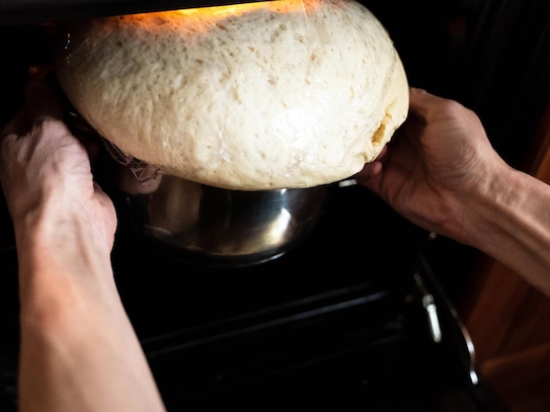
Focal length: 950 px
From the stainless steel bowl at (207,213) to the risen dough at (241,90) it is 14 cm.
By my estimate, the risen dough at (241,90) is 69 cm from the camera.
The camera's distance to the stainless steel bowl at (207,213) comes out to 79 cm.
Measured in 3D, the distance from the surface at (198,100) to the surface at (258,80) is 5 cm.
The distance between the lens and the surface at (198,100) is 68 cm.
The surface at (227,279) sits 97 cm from the camera.
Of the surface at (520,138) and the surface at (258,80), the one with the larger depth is the surface at (520,138).
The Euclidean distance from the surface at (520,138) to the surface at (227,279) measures 32 cm.
